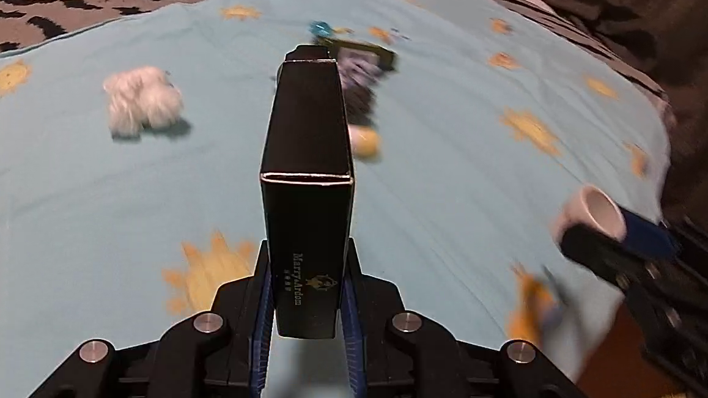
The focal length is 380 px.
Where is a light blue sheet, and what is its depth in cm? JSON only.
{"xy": [459, 200], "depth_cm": 24.3}
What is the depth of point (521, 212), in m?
0.236
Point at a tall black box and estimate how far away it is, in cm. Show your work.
Position in the image: (306, 167)
Opposite edges: (262, 191), (353, 191)
Size in pixels = 353 - 262 = 91 px
Physical size ≈ 2.0 cm
Depth = focal length · physical size / size in pixels = 380 · 2.0 / 91 = 8.4 cm
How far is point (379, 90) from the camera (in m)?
0.339
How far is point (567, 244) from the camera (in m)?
0.138
